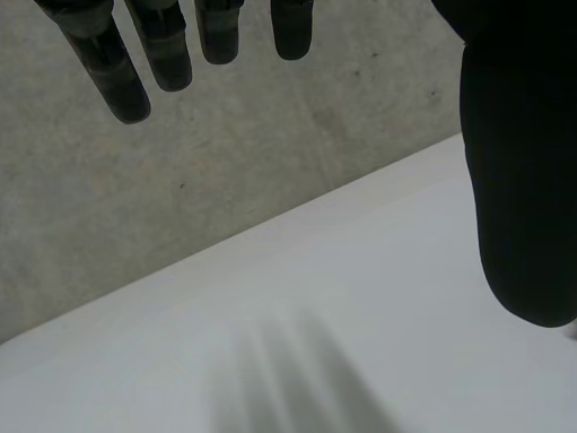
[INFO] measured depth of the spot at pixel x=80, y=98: 60.3 centimetres
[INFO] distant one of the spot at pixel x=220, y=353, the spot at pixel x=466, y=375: the spot at pixel x=220, y=353
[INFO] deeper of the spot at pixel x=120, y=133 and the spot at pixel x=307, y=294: the spot at pixel x=120, y=133
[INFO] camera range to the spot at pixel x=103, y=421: 34.1 centimetres
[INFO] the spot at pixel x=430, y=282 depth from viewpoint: 33.3 centimetres
